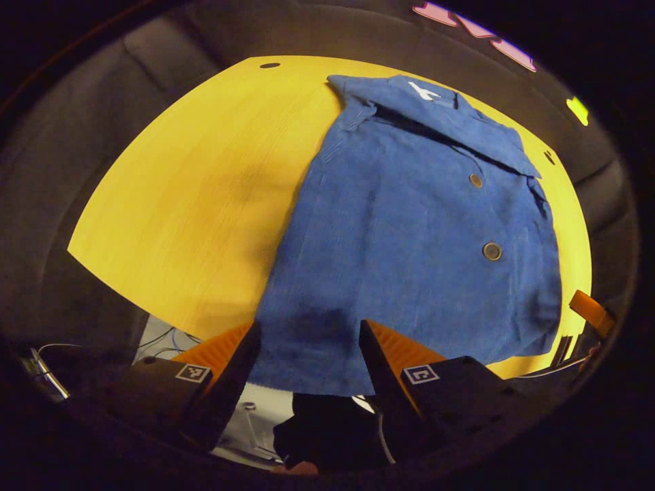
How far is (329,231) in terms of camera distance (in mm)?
216

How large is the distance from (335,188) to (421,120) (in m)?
0.23

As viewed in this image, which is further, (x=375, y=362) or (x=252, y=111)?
(x=252, y=111)

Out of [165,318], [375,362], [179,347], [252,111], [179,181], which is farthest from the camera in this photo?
[179,347]

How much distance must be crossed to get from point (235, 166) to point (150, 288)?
192 mm

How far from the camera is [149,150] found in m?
0.23

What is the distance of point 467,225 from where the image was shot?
230 mm

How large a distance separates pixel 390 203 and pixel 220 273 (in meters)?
0.20

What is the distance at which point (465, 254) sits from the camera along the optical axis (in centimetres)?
21.5

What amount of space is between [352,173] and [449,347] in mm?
243

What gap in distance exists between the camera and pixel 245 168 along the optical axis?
23.5cm

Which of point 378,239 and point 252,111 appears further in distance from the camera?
point 252,111

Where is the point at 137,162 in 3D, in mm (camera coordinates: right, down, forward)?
(-298, -157, 225)

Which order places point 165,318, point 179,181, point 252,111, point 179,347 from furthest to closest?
1. point 179,347
2. point 252,111
3. point 179,181
4. point 165,318

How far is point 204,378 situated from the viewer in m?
0.06

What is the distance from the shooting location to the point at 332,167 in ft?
0.81

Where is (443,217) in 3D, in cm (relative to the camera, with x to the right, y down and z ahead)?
(13.9, -3.8, 23.4)

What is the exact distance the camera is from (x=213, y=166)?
9.19 inches

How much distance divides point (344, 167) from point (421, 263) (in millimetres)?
154

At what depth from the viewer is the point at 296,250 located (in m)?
0.20

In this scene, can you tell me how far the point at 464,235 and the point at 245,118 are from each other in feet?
1.17

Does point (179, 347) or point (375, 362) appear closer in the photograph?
point (375, 362)

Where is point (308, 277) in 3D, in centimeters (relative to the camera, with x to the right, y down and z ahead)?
(-1.7, 3.3, 19.6)
